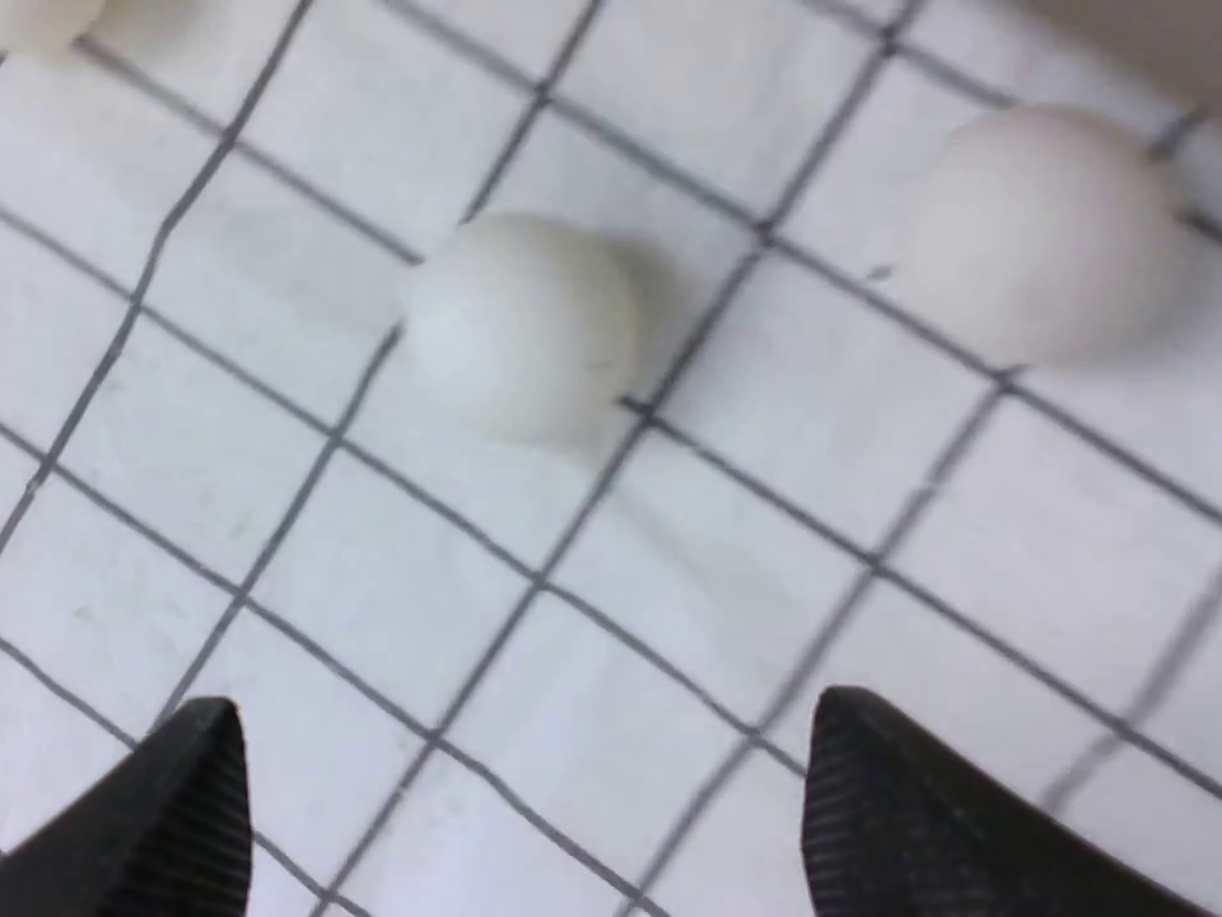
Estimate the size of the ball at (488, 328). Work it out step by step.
Physical size ≈ 4.1 cm
Edge pixels: (405, 328), (638, 328)
Apparent size = 638 - 405 = 233 px
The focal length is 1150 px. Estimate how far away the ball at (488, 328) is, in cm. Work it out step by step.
Distance = focal length × physical size / apparent size = 1150 × 4.1 / 233 = 20.2 cm
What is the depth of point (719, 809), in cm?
21.6
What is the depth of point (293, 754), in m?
0.23
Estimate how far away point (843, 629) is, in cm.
21.0
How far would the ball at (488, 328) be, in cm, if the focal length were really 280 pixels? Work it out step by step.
Distance = focal length × physical size / apparent size = 280 × 4.1 / 233 = 4.9 cm
